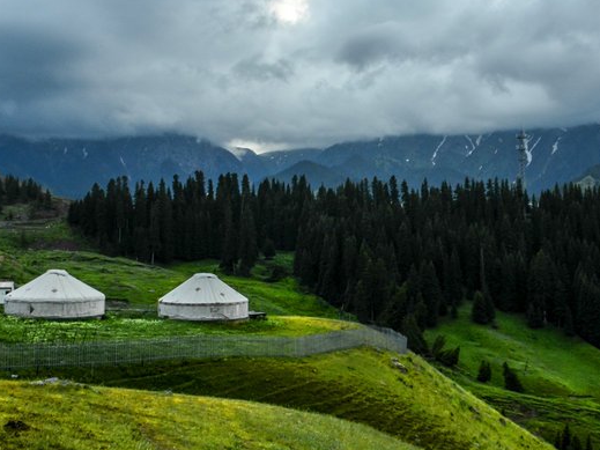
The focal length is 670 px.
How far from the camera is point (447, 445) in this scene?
4723 cm

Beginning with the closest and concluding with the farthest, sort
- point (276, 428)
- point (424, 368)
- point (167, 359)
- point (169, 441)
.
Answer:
point (169, 441)
point (276, 428)
point (167, 359)
point (424, 368)

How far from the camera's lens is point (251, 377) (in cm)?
5124

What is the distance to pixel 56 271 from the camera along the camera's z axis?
75696mm

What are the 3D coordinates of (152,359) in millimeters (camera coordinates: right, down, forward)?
(-11144, 10171, 51599)

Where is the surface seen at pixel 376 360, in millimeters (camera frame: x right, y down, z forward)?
(6856, 12124, 59656)

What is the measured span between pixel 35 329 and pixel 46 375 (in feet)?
49.0

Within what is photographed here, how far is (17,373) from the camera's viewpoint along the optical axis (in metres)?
47.6

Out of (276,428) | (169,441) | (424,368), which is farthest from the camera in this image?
(424,368)

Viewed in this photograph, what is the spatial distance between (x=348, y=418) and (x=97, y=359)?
739 inches

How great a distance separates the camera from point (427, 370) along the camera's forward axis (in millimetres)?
63881

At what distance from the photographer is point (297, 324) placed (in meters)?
69.9

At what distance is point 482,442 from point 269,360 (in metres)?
17.7

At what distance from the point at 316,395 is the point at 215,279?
27.8 m

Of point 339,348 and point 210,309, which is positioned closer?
point 339,348

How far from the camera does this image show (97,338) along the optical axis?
57789 mm

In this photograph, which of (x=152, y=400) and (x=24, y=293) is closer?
(x=152, y=400)

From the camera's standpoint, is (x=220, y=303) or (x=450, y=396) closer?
(x=450, y=396)

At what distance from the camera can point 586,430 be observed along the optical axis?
3070 inches

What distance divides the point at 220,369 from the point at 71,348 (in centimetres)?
1087

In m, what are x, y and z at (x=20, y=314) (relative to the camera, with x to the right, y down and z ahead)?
(-28.79, 9.21, 71.19)

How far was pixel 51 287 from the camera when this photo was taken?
7222 cm

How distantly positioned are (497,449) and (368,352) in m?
15.4
